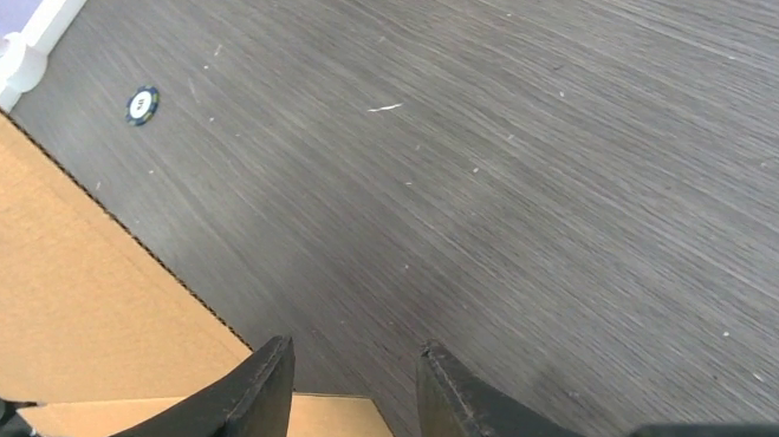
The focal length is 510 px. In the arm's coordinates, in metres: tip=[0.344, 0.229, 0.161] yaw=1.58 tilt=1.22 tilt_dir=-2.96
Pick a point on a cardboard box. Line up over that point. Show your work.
Cardboard box: pixel (31, 297)
Where the gripper would land: (471, 394)
Error right in the image ≈ -0.118 m
Error up in the image ≈ 0.025 m
Image right, in the arm's axes = (cos(yaw), sin(yaw)) = (cos(1.58), sin(1.58)) = (-0.009, 1.000)
Image up, in the arm's axes = (-sin(yaw), cos(yaw)) = (-1.000, -0.009)
Move = error right × image right + error up × image up = -0.118 × (-0.009, 1.000) + 0.025 × (-1.000, -0.009) = (-0.024, -0.118) m
Goal = tip + move = (0.344, 0.229) + (-0.024, -0.118) = (0.320, 0.111) m
Length of the move = √((-0.024)² + (-0.118)²) = 0.120 m
Lined up already (within 0.02 m)? 0.120 ≥ 0.02, so no
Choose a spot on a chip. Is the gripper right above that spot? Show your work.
Chip: pixel (143, 103)
Where the gripper would land: (471, 394)
Error right in the image ≈ -0.279 m
Error up in the image ≈ 0.275 m
Image right, in the arm's axes = (cos(yaw), sin(yaw)) = (cos(1.58), sin(1.58)) = (-0.009, 1.000)
Image up, in the arm's axes = (-sin(yaw), cos(yaw)) = (-1.000, -0.009)
Move = error right × image right + error up × image up = -0.279 × (-0.009, 1.000) + 0.275 × (-1.000, -0.009) = (-0.272, -0.281) m
Goal = tip + move = (0.344, 0.229) + (-0.272, -0.281) = (0.072, -0.052) m
Length of the move = √((-0.272)² + (-0.281)²) = 0.391 m
Lined up (within 0.02 m)? 0.391 ≥ 0.02, so no
